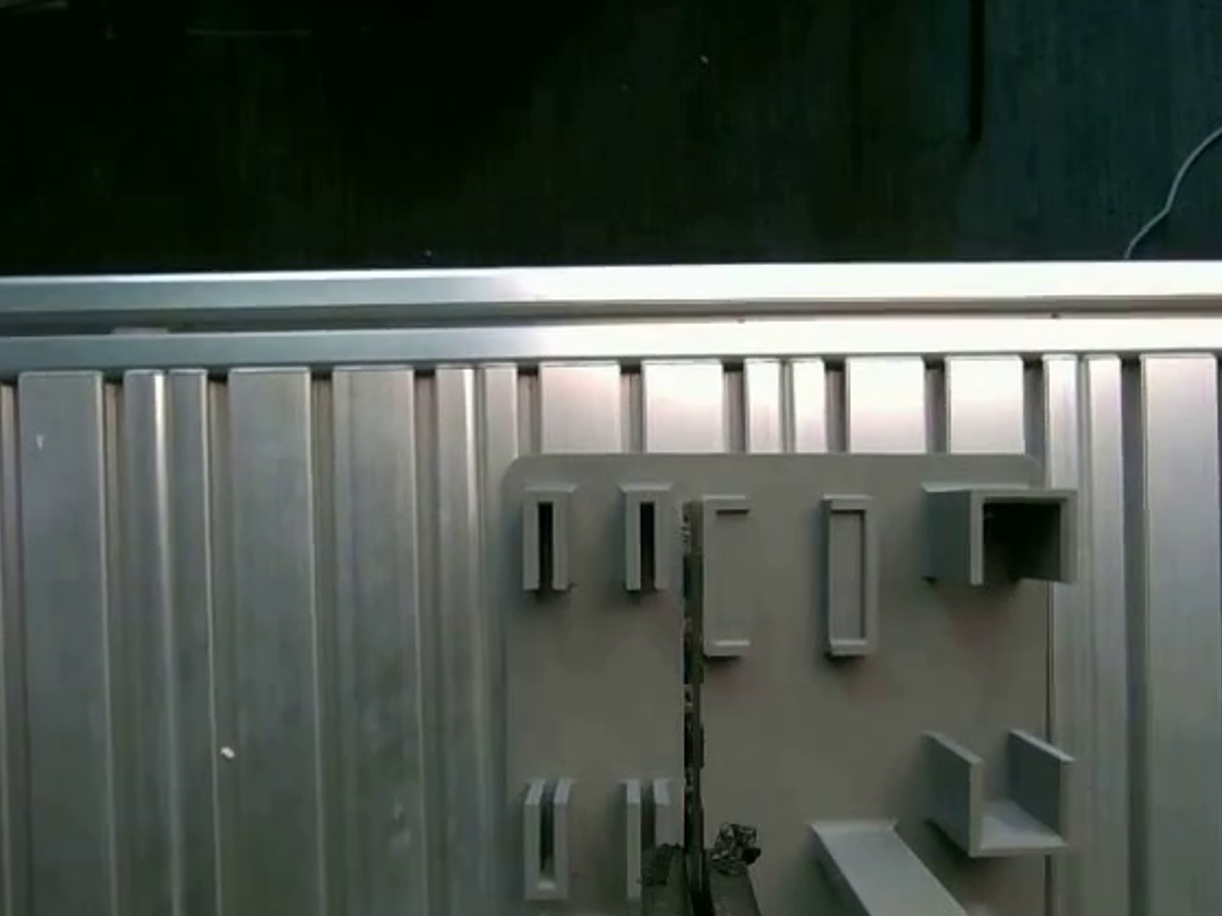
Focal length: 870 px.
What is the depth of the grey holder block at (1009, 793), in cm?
30.3
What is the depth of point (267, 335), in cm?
32.7
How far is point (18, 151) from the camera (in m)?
1.104
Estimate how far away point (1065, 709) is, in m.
0.339
